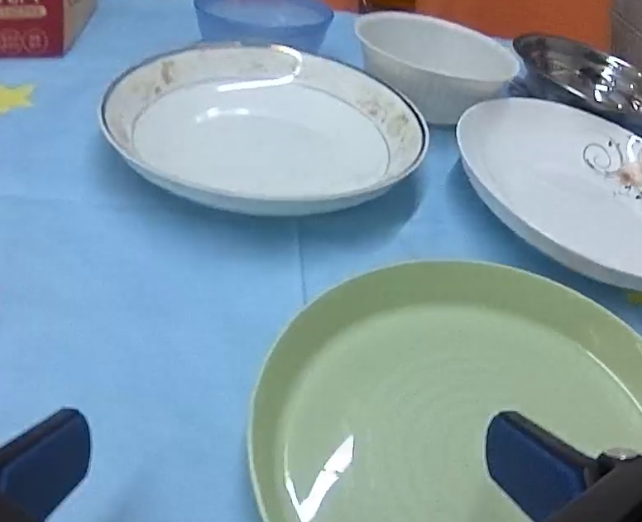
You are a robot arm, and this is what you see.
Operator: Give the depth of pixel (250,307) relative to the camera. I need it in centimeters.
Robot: 24.0
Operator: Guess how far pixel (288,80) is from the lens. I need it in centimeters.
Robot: 37.3
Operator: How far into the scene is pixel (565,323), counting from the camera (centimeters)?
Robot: 24.8
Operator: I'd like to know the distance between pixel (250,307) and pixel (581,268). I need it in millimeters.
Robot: 150
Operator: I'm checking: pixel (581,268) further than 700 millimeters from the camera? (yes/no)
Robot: No
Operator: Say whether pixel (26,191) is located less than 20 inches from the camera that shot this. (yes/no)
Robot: Yes
